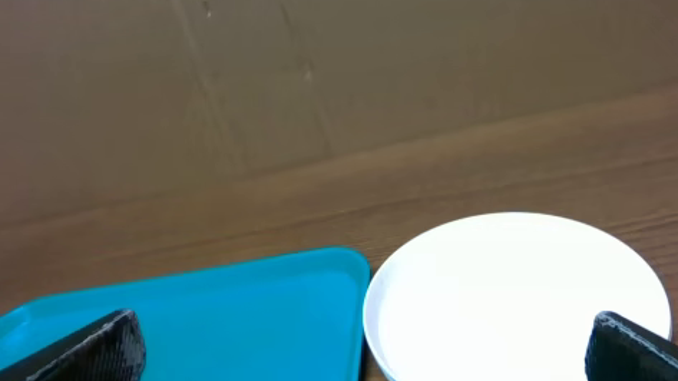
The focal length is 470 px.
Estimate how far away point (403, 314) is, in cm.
33.5
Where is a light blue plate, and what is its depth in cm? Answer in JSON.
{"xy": [250, 324], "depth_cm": 39.2}
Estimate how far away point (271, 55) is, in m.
0.62
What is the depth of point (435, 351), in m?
0.30
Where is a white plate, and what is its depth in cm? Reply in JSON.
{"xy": [489, 294], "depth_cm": 33.9}
